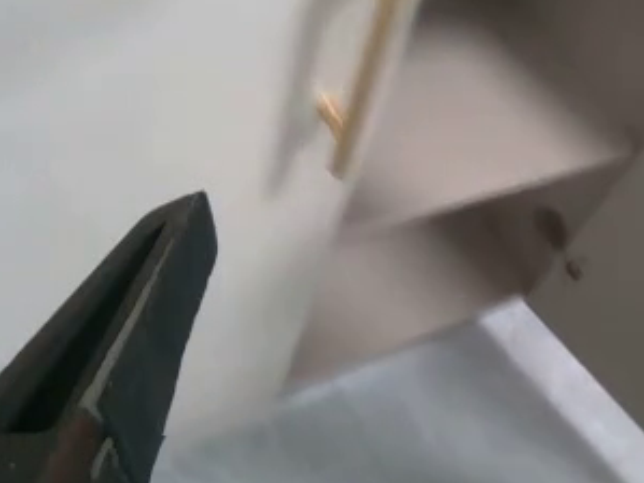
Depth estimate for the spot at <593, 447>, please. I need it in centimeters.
97.9 centimeters
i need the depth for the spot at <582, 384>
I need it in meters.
1.030 meters
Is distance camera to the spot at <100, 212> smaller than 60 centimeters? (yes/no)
Yes
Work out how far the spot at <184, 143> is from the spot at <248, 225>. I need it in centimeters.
9.8 centimeters
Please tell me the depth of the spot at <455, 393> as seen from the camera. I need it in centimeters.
98.0 centimeters
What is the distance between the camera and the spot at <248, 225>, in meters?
0.422 meters
